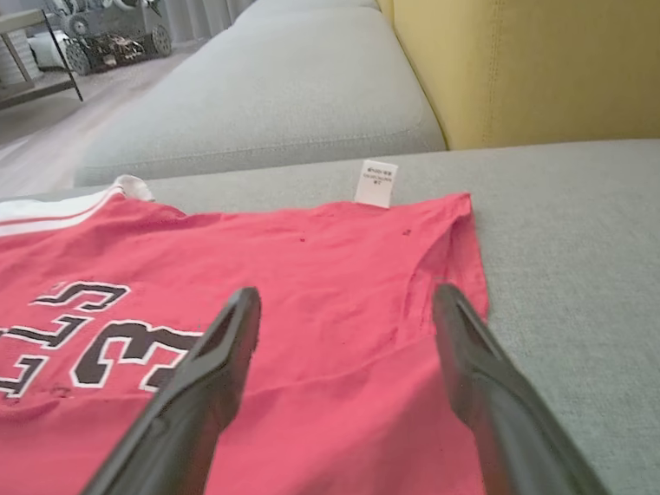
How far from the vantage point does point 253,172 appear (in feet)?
1.44

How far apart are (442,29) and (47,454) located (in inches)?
26.47

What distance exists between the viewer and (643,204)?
0.30 metres

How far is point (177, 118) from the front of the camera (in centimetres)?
66.5

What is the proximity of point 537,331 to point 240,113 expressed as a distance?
54.5cm

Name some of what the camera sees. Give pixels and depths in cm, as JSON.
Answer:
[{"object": "yellow backrest", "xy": [565, 13], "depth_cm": 43.4}]

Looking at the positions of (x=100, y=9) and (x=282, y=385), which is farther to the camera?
(x=100, y=9)

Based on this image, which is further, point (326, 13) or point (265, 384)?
point (326, 13)

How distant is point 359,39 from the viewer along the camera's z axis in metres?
0.96

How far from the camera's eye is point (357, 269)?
0.26m

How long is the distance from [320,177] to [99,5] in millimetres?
3443

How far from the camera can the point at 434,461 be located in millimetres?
156

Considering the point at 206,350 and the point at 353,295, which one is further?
the point at 353,295

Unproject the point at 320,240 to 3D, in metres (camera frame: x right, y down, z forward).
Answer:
(-0.006, -0.004, 0.291)

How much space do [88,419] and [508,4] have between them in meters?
0.51

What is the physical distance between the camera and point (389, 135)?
0.59 m

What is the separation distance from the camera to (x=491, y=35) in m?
0.47

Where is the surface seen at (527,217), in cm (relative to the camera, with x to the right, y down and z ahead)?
(13.9, -2.1, 29.8)
